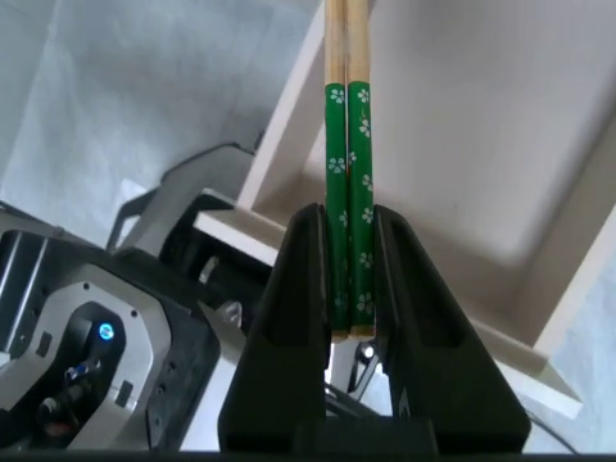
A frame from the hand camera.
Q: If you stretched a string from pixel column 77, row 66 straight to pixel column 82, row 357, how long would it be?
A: Straight line: 102.3 cm.
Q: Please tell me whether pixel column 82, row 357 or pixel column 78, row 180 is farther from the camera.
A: Farther: pixel column 78, row 180
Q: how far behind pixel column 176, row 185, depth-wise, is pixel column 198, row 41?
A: Roughly 22.6 cm.
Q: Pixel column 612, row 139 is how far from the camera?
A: About 47.7 cm.
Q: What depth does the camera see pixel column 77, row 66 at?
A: Pixel column 77, row 66 sits about 113.7 cm away.
